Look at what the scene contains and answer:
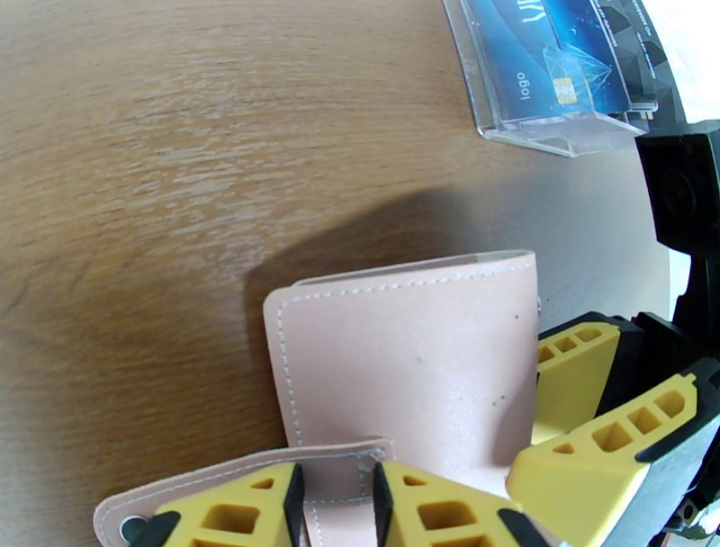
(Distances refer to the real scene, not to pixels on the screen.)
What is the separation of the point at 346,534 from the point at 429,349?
2.32 inches

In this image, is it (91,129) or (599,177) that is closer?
(91,129)

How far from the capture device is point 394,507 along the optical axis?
0.065 meters

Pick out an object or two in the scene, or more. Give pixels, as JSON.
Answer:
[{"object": "clear plastic rack", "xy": [559, 135]}]

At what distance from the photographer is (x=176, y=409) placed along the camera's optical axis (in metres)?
0.078

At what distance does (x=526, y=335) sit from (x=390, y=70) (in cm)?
8.9

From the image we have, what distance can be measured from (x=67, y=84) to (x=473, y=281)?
0.360 ft

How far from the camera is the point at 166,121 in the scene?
0.074 metres

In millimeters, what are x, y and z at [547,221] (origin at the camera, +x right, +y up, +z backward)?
(94, 28, -153)

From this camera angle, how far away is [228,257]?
0.084 metres

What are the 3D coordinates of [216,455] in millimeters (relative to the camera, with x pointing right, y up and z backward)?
(-31, -43, -83)

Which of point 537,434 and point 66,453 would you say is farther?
point 537,434

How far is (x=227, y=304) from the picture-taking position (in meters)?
0.084

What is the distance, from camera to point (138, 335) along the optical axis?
0.074m

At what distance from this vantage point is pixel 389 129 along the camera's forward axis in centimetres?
10.6

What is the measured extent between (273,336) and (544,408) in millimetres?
96

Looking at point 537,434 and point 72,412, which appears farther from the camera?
point 537,434

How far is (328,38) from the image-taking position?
0.094 metres
